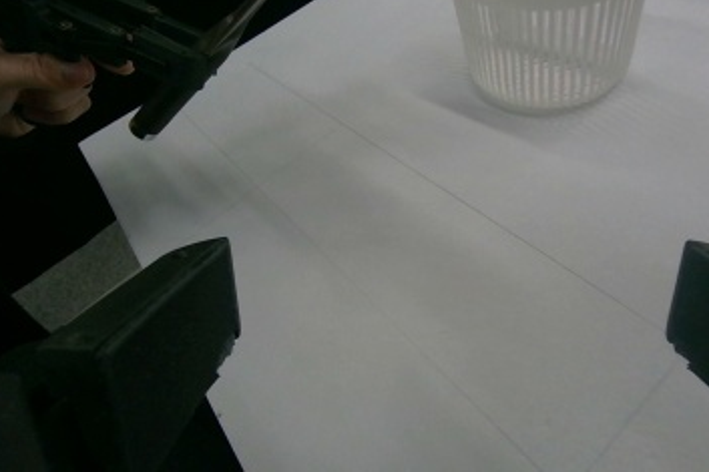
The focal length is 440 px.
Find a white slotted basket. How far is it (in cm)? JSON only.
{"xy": [549, 39], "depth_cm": 28.0}
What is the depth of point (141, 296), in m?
0.066
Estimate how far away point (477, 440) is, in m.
0.208
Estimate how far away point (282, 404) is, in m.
0.243
